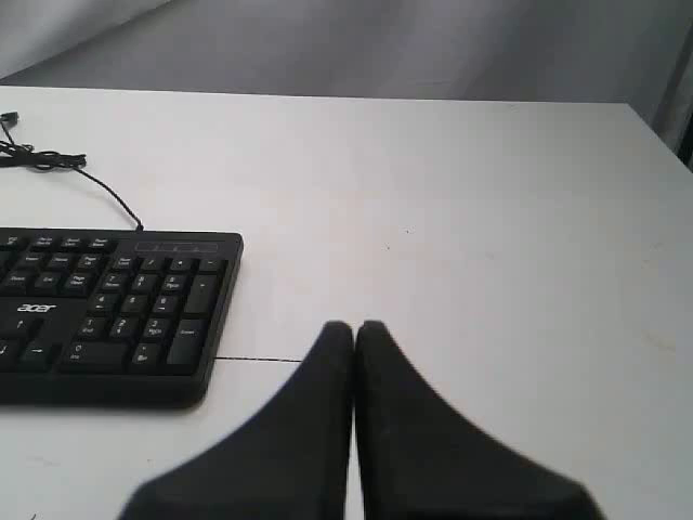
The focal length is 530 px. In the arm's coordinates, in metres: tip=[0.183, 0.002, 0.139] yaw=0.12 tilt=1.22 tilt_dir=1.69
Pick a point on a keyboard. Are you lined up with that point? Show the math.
Keyboard: pixel (114, 314)
Where the gripper would land if lowered vertically: below the image
Error right in the image ≈ -0.135 m
Error up in the image ≈ 0.145 m
Image right, in the arm's axes = (cos(yaw), sin(yaw)) = (cos(0.12), sin(0.12)) = (0.993, 0.120)
Image up, in the arm's axes = (-sin(yaw), cos(yaw)) = (-0.120, 0.993)
Move = error right × image right + error up × image up = -0.135 × (0.993, 0.120) + 0.145 × (-0.120, 0.993) = (-0.151, 0.128) m
Goal = tip + move = (0.183, 0.002) + (-0.151, 0.128) = (0.032, 0.130) m
Distance to move = √((-0.151)² + 0.128²) = 0.198 m
Lined up (within 0.02 m)? 0.198 ≥ 0.02, so no
